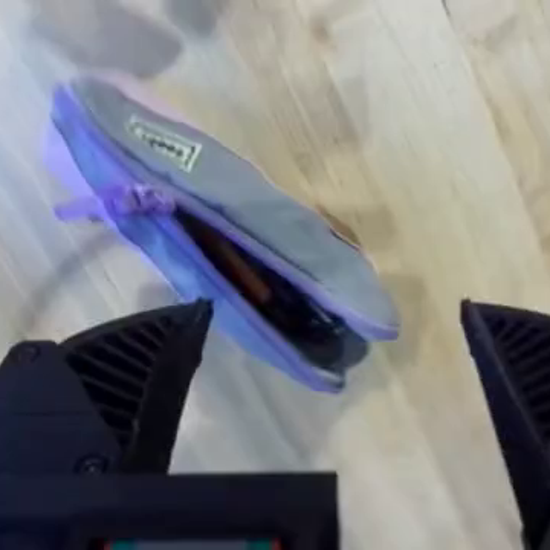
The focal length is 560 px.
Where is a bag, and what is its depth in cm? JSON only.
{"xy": [182, 214], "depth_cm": 26.7}
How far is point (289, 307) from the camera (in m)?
0.333
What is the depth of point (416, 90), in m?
0.371
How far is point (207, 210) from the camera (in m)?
0.260
